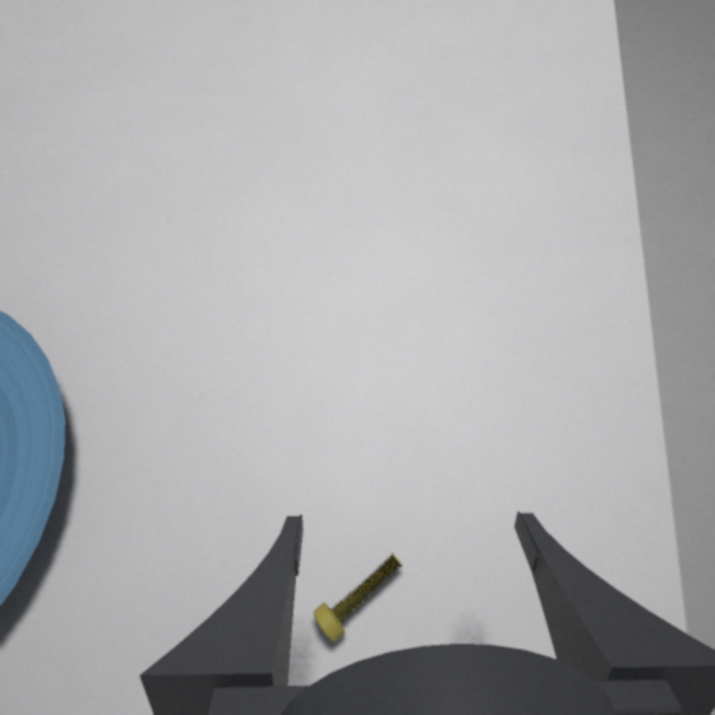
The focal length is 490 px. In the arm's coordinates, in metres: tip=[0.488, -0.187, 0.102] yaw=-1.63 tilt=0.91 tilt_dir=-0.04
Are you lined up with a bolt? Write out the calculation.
Bolt: pixel (353, 599)
Where the gripper would land if it went straight down: (394, 538)
Error right in the picture: about -0.020 m
Error up in the picture: about -0.025 m
Picture right, in the arm's axes = (cos(yaw), sin(yaw)) = (cos(-1.63), sin(-1.63)) = (-0.059, -0.998)
Picture up, in the arm's axes = (-sin(yaw), cos(yaw)) = (0.998, -0.059)
Move = error right * picture right + error up * picture up = -0.020 * (-0.059, -0.998) + (-0.025) * (0.998, -0.059) = (-0.024, 0.021) m
Goal = tip + move = (0.488, -0.187) + (-0.024, 0.021) = (0.464, -0.166) m
Length of the move = sqrt((-0.024)^2 + 0.021^2) = 0.032 m
Lined up (within 0.02 m)? 0.032 >= 0.02, so no
